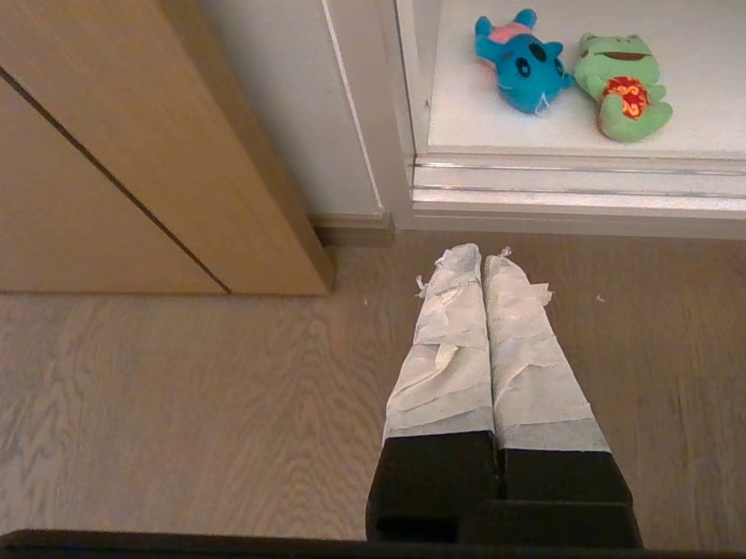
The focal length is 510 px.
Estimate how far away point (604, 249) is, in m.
0.815
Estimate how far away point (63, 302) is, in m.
0.837
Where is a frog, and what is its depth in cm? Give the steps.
Location: (616, 71)
Opposite edges: (598, 36), (649, 134)
Size in the image = √((649 − 598)² + (134 − 36)²) = 110 px
Real size ≈ 17.7 cm
Depth = focal length × real size / size in the image = 510 × 17.7 / 110 = 82.1 cm
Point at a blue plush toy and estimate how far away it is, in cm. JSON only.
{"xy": [533, 76], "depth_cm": 76.6}
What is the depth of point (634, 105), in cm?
74.5
